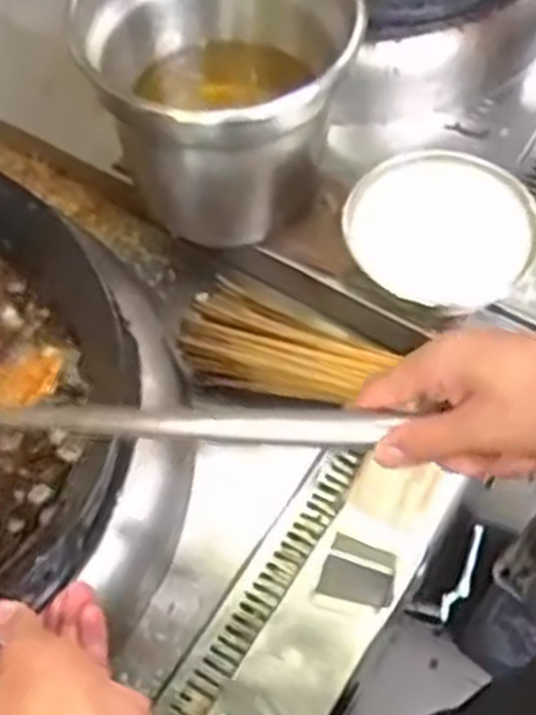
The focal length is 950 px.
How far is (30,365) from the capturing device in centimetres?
70.8

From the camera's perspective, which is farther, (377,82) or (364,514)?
(377,82)

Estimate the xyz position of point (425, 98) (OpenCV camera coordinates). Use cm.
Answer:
(16.8, -27.5, 101.8)

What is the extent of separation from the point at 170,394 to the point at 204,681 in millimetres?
242

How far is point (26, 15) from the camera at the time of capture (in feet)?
3.45

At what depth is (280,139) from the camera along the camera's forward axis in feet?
2.61

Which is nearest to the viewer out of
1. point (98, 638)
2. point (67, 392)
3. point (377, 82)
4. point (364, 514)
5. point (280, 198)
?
point (98, 638)

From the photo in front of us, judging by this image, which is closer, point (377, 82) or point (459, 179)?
point (459, 179)

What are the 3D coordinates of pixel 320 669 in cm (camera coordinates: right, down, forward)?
(4.0, 23.3, 69.7)

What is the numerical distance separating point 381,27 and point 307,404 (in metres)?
0.39

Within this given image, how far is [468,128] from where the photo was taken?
100.8 cm

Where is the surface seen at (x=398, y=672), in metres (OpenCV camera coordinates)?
(0.195, 0.472, 1.397)

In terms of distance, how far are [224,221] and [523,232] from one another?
25.8 cm

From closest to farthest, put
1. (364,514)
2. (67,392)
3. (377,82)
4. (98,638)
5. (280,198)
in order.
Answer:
(98,638)
(67,392)
(364,514)
(280,198)
(377,82)

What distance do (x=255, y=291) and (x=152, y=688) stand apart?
1.277 ft

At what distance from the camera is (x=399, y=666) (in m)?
1.40

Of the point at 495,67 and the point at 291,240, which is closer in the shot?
the point at 291,240

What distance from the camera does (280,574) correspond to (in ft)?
2.66

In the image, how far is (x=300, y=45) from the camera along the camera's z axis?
87.4cm

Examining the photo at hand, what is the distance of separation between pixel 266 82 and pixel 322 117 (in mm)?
166

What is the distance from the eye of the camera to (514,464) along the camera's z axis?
0.49m

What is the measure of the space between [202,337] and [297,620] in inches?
10.05

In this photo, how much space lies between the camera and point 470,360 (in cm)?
47.3
